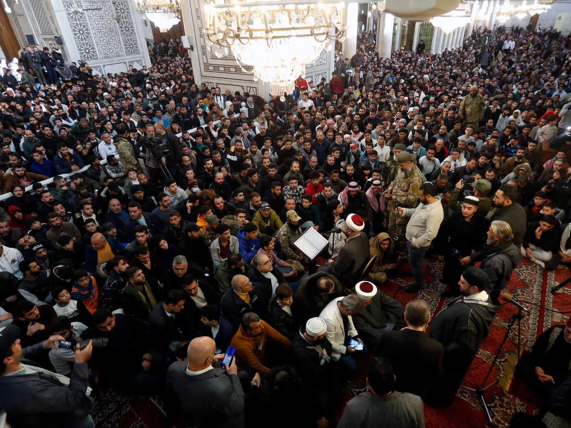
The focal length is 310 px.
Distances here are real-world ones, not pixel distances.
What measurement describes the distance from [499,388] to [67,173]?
6.76m

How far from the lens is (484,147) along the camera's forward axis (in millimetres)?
5285

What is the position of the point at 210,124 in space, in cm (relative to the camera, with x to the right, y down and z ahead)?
(-188, -225, 792)

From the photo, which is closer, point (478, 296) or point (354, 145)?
point (478, 296)

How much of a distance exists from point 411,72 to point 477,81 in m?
3.73

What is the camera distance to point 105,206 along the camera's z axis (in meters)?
5.06

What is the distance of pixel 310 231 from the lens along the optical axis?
142 inches

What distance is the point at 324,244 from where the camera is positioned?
3544 millimetres

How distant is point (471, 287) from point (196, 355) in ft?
6.63

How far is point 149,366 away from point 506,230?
3487 mm

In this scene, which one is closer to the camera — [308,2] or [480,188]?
[308,2]

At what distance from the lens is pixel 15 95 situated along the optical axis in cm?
999

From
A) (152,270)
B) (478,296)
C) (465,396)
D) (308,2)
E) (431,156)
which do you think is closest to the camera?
(308,2)

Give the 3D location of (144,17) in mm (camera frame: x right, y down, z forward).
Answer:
(-9330, -13062, 20895)

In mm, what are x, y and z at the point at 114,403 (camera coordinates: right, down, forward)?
(-1607, 1789, 2972)

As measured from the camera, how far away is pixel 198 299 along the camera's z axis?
3078 millimetres

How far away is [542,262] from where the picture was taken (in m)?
4.18

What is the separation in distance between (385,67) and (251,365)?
15541 millimetres

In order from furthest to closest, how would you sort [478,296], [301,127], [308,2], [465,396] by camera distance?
[301,127]
[465,396]
[478,296]
[308,2]

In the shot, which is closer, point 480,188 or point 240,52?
point 240,52

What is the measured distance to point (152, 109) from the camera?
916 centimetres

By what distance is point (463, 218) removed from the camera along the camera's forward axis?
12.1 feet

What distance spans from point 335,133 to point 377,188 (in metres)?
2.42
